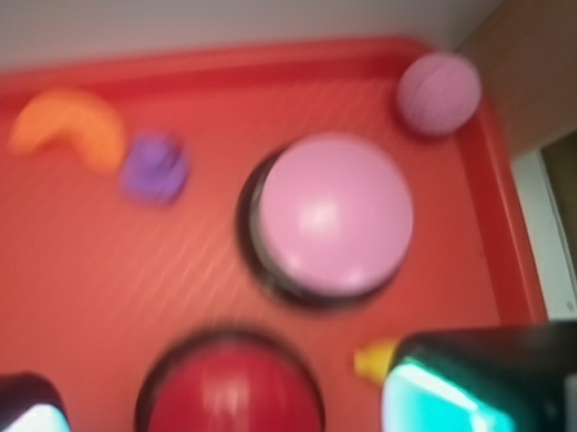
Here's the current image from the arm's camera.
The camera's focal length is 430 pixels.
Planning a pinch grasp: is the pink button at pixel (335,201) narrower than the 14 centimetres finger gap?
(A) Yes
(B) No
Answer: A
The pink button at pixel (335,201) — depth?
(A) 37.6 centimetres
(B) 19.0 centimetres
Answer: B
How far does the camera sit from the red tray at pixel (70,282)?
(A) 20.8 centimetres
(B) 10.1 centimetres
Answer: A
